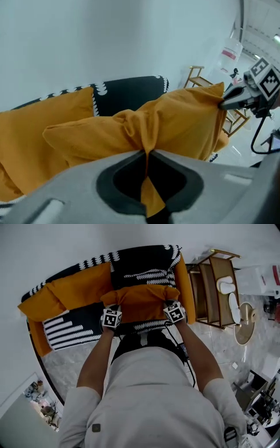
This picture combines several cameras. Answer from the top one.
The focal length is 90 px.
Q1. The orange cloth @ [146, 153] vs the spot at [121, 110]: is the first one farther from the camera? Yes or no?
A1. No.

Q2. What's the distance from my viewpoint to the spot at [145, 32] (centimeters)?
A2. Its depth is about 35 cm.

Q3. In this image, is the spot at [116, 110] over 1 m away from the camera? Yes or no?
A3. No.

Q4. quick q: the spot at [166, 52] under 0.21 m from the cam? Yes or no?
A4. No.

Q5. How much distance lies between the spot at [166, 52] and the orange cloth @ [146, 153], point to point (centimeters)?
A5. I'd say 66 cm.

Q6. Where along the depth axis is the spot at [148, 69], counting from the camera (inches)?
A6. 21 in or so.

